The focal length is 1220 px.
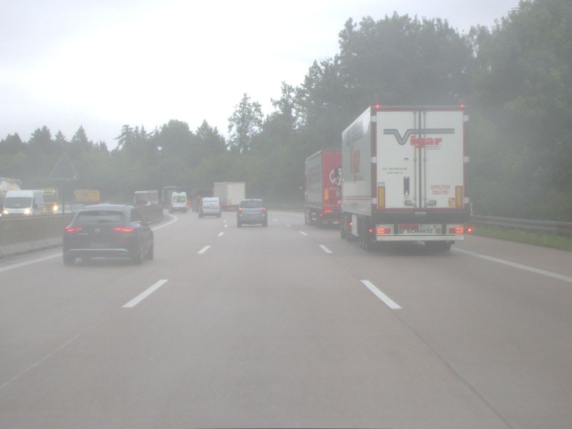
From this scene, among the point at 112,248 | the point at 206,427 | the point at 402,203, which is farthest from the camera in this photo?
the point at 402,203

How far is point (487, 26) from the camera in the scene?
31.1 meters

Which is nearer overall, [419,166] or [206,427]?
[206,427]

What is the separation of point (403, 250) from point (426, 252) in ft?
1.95

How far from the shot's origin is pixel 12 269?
86.9ft

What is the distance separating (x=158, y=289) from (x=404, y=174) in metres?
12.6

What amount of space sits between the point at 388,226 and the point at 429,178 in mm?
1637

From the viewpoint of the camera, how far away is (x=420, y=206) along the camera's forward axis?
3152 cm

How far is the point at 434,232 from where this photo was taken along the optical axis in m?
31.6

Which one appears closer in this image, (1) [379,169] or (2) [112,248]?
(2) [112,248]

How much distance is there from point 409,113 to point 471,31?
8.52 feet

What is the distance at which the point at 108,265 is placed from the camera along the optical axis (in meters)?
26.3

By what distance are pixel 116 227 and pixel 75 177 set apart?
2382 centimetres

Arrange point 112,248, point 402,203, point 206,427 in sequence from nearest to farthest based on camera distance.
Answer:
point 206,427 < point 112,248 < point 402,203

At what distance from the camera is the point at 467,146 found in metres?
31.5

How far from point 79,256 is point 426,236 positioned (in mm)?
9728

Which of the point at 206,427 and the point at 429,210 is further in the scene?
the point at 429,210

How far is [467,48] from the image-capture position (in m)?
31.3

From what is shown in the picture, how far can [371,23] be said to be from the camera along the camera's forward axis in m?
31.4

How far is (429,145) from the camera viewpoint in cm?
3154

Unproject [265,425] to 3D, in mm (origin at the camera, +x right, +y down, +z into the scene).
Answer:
(-141, 1437, 8383)

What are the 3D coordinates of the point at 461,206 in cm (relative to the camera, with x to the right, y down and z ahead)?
(452, -20, 3159)

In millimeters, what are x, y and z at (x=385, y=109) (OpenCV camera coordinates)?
(2547, -2666, 31453)
